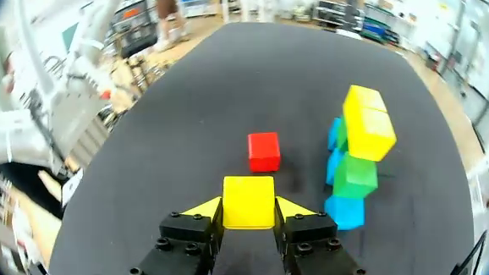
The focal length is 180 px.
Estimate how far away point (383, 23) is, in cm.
265.9
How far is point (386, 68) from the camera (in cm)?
35.8
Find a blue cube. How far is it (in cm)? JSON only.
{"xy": [346, 211], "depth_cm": 13.0}
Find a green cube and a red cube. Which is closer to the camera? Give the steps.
Green cube: pixel (355, 178), depth ~ 12.0 cm
Red cube: pixel (263, 146), depth ~ 17.9 cm
Compare the depths: 12.0 < 17.9
Closer to the camera: green cube
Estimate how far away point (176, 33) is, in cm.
246.9
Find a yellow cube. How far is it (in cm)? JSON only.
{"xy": [248, 195], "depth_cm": 10.4}
